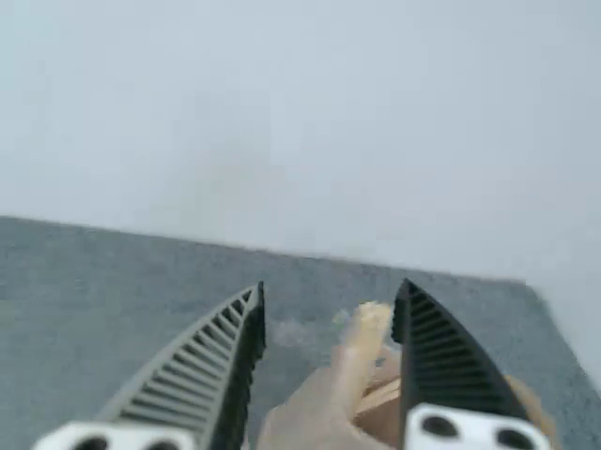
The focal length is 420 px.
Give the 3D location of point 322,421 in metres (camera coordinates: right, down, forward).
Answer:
(0.015, 0.124, 0.270)

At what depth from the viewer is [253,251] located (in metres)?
0.53

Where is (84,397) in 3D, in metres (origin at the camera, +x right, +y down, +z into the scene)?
(-0.175, 0.141, 0.346)

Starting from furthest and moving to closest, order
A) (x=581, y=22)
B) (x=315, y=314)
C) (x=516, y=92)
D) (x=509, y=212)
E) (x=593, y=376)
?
(x=593, y=376), (x=509, y=212), (x=315, y=314), (x=516, y=92), (x=581, y=22)

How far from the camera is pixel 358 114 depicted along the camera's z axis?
0.43 metres

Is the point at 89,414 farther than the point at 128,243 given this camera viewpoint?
No

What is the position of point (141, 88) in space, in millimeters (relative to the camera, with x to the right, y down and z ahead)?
(-137, -119, 370)

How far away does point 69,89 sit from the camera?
1.182 ft

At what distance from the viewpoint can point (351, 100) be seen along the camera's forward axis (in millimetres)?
413

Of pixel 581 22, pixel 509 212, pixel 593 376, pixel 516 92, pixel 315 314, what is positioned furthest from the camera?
pixel 593 376

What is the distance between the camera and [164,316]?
42.2 cm

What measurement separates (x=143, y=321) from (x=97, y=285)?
5.8 cm

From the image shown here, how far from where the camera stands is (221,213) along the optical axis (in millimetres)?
494

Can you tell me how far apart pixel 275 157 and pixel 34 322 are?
0.27 meters

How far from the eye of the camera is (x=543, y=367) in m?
0.60

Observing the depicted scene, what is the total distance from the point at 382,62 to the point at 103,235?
13.13 inches

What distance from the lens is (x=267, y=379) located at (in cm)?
42.4

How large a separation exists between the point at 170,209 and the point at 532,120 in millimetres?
413

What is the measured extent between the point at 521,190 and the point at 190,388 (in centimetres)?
56.0

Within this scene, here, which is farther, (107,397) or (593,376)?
(593,376)

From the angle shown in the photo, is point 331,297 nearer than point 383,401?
No

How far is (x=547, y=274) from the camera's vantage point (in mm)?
714

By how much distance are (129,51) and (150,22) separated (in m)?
0.03
